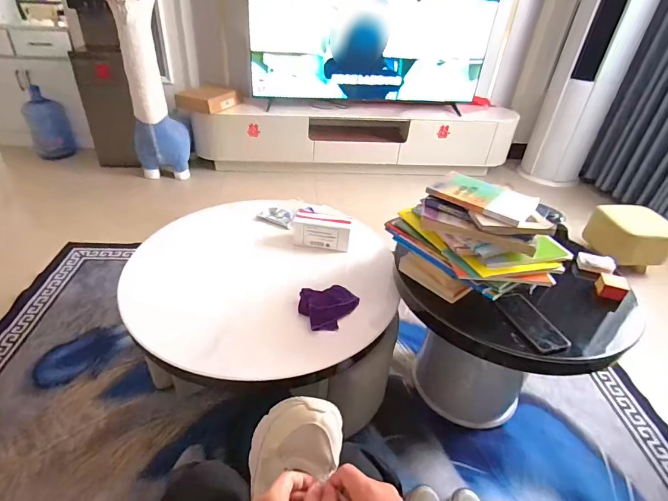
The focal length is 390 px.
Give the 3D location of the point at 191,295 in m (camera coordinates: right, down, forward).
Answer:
(-0.387, 0.120, 1.022)

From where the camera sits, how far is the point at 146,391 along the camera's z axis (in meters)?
1.21

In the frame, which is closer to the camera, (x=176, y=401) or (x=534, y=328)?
(x=534, y=328)

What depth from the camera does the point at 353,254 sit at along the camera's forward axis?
1226mm

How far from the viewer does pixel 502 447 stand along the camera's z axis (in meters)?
1.19

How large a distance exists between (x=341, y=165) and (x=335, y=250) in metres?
1.60

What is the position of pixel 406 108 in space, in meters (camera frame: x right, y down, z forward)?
(0.468, -0.932, 2.581)

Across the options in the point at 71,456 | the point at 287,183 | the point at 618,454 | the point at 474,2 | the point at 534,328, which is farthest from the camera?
the point at 287,183

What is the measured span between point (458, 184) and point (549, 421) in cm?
90.1

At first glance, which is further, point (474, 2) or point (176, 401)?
point (474, 2)

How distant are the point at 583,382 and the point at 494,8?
1960 millimetres

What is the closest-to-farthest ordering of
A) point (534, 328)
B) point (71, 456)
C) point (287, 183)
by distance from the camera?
point (534, 328) < point (71, 456) < point (287, 183)

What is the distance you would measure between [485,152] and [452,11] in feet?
2.81

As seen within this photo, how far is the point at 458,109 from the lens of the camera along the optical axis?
8.484ft

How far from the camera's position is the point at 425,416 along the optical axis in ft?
3.97

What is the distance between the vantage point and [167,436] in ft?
3.56

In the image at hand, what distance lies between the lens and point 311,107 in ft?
8.34

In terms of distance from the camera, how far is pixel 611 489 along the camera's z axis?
1.13 m

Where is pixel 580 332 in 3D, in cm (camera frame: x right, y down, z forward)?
(65.6, 21.8, 108.5)

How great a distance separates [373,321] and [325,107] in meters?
1.81

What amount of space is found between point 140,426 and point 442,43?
2440mm

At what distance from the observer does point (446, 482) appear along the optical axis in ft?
3.63

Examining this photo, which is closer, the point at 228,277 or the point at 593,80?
the point at 228,277
